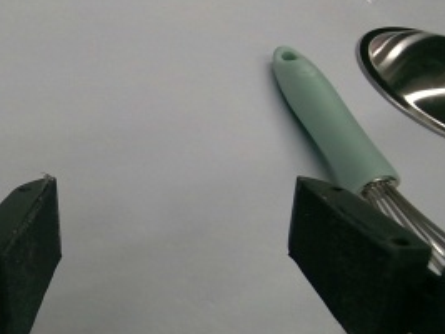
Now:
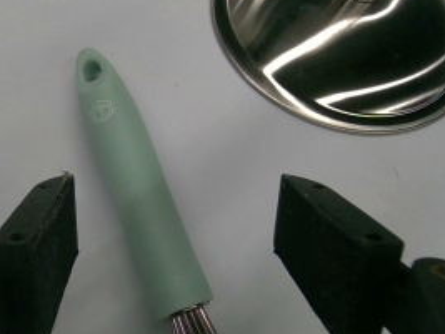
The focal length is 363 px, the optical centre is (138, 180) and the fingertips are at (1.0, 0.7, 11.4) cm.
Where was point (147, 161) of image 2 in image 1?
[340, 104]
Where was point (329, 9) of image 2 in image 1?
out of view
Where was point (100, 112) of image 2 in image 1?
[302, 74]
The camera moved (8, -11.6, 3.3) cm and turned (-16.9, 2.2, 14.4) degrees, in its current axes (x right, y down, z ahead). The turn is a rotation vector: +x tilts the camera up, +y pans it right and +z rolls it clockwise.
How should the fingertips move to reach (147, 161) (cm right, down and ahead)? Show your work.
In image 1: (340, 104)
Lens distortion: small
Corrected for the turn = (340, 104) rotated by (16.9, -2.2, -14.4) degrees = (306, -70)
Disparity in y = -70 - 161 = -231 px
Pixels from centre = -70 - 180 = -250 px
Depth = (focal length * move down - pixels from centre * move ahead) / disparity = (363 * (-11.6) - (-250) * 3.3) / (-231) = (-4210.8 - (-825)) / (-231) = -3385.8 / (-231) = 14.7 cm
Right of the camera = (x - centre x) * depth / focal length = (147 - 138) * 14.7 / 363 = 0.4 cm
Down from the camera = (y - centre y) * depth / focal length = (161 - 180) * 14.7 / 363 = -0.8 cm
Offset = (right, down, depth) - fingertips = (0.4, -0.8, 14.7) - (1.0, 0.7, 11.4) = (-0.6, -1.5, 3.3) cm
Would the fingertips close on that exact spot? no
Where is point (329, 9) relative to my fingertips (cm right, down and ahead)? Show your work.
In image 1: out of view, so can't triangulate
Depth ~ 19.7 cm
Right of the camera ~ 10.5 cm
Down from the camera ~ -9.4 cm
Offset = (right, down, depth) - fingertips = (10.5, -9.4, 19.7) - (1.0, 0.7, 11.4) = (9.5, -10.1, 8.3) cm
Would the fingertips close on that exact spot? no
